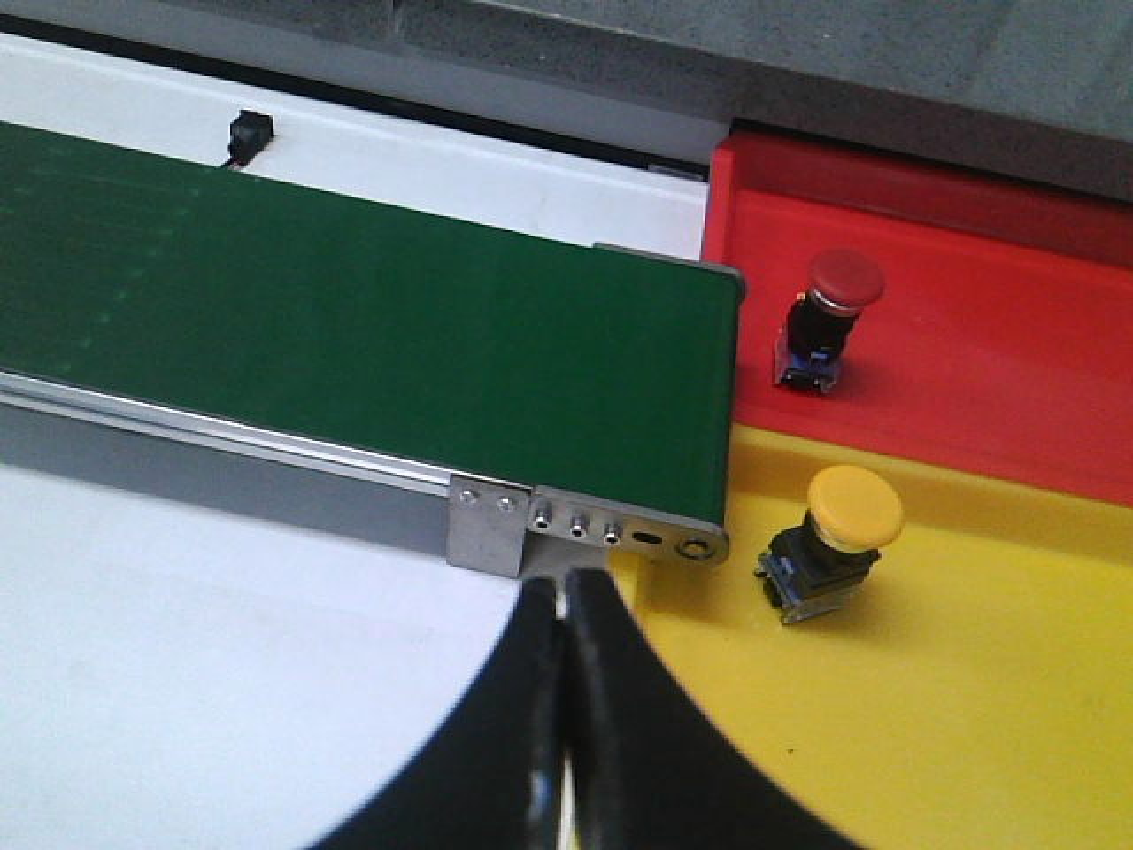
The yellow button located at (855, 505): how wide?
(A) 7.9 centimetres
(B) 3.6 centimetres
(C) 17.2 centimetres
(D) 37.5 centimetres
(B)
